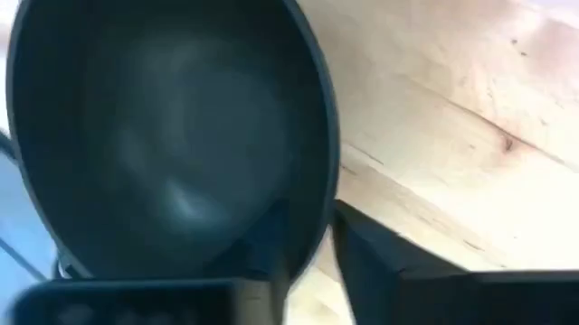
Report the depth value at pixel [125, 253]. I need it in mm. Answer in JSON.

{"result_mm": 141}

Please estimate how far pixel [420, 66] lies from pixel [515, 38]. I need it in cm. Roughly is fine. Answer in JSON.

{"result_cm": 4}

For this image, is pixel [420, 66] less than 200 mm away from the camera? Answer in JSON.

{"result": true}

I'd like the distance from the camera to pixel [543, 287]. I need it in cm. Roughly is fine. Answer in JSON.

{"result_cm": 4}

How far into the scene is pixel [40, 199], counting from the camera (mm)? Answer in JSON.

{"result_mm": 135}

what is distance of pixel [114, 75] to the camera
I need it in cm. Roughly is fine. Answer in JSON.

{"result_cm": 14}

